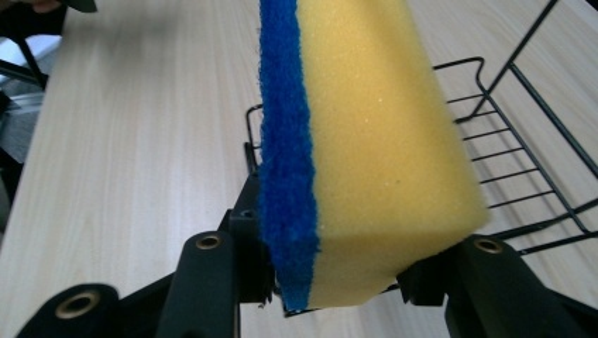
[request] What's the distance to pixel (209, 210) from the camera position, in millimeters? Roughly is fine. Digits only.
[reply] 253
[request] If you stretched a string from pixel (528, 275) straight to pixel (136, 113), how long would it be, in millimeters? Roughly is fine. Digits only.
[reply] 337
[request] How far is pixel (595, 130) from me, looking through this camera, in millimeters? Roughly is fine. Digits only.
[reply] 265
